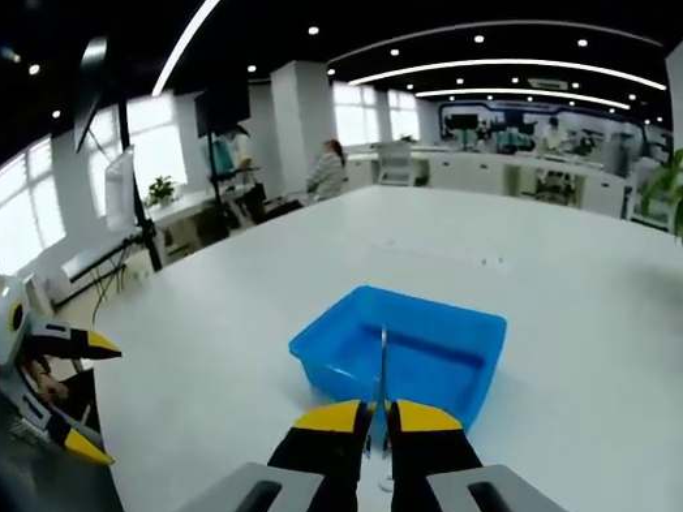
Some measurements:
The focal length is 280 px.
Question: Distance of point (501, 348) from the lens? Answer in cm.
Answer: 18.5 centimeters from the camera.

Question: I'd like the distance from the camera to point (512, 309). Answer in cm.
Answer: Maybe 29.9 centimeters.

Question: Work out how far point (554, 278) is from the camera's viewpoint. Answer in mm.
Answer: About 340 millimeters.

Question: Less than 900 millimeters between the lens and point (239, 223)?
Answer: nope

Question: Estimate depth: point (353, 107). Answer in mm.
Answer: About 5274 millimeters from the camera.

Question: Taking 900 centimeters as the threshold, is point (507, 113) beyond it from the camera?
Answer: nope

